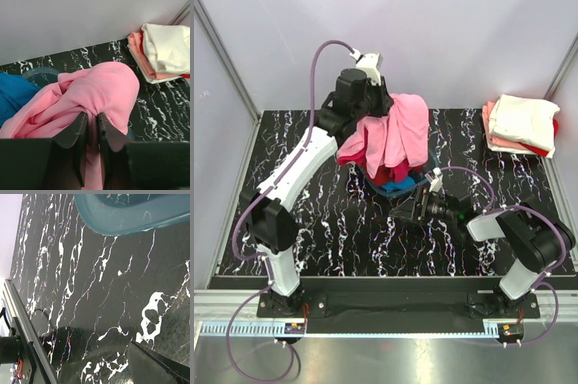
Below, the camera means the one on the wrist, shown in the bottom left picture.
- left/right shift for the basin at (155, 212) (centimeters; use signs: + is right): 4.0
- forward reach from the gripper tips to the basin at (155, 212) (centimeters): 1.3
